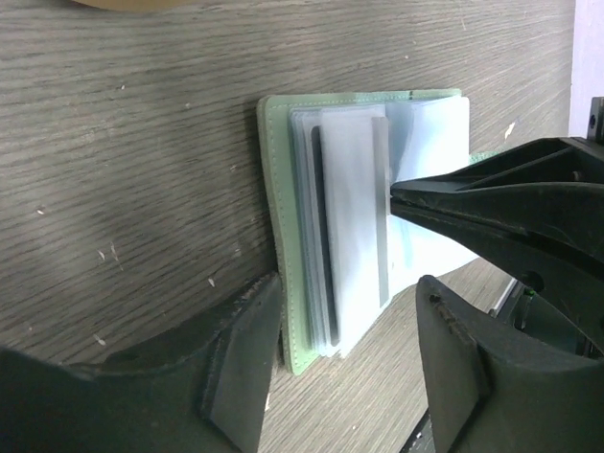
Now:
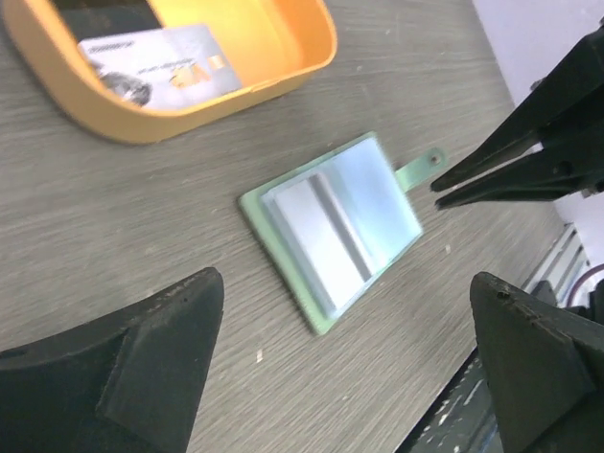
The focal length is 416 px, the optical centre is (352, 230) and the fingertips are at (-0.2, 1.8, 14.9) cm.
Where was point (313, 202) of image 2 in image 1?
[368, 166]
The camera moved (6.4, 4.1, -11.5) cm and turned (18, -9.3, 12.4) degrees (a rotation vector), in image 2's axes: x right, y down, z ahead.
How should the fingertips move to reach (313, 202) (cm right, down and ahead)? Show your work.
Same point in image 1: (368, 166)
Lens distortion: small
Without the rotation = (368, 166) rotated by (-18, 9.3, -12.4) degrees = (437, 288)
Shift in x = 437 - 313 = 124 px
Pixels from centre = 437 - 352 = 85 px
Depth = (focal length * move right - pixels from centre * move ahead) / shift = (416 * 6.4 - 85 * (-11.5)) / 124 = (2662.4 - (-977.5)) / 124 = 3639.9 / 124 = 29.4 cm
Right of the camera = (x - centre x) * depth / focal length = (313 - 352) * 29.4 / 416 = -2.8 cm
Down from the camera = (y - centre y) * depth / focal length = (202 - 230) * 29.4 / 416 = -2.0 cm
Offset = (right, down, depth) - fingertips = (-2.8, -2.0, 29.4) - (-0.2, 1.8, 14.9) = (-2.6, -3.8, 14.5) cm
Between the fingers? no
